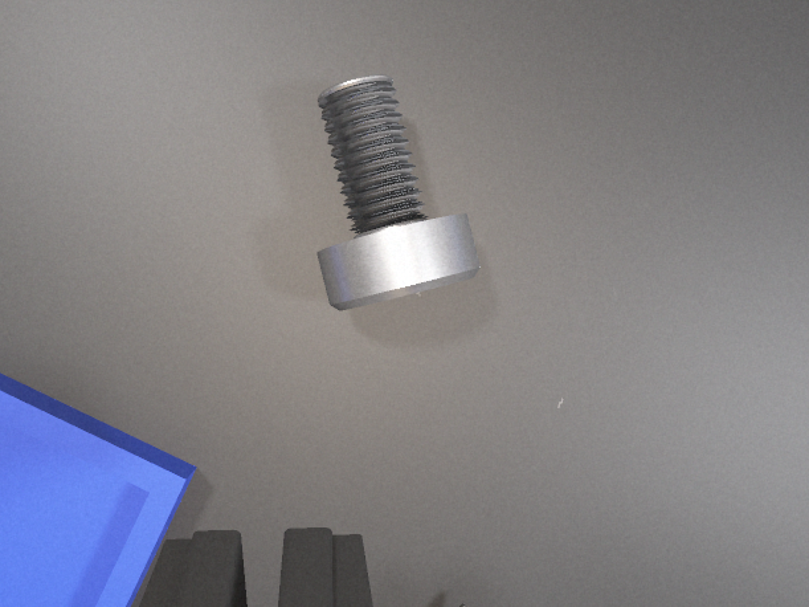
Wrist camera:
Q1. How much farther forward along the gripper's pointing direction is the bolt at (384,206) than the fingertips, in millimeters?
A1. Approximately 68 millimeters.

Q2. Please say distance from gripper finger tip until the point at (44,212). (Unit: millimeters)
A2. Looks like 106 millimeters.

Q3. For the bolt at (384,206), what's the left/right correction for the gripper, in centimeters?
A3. From here, 1.8 centimeters right.

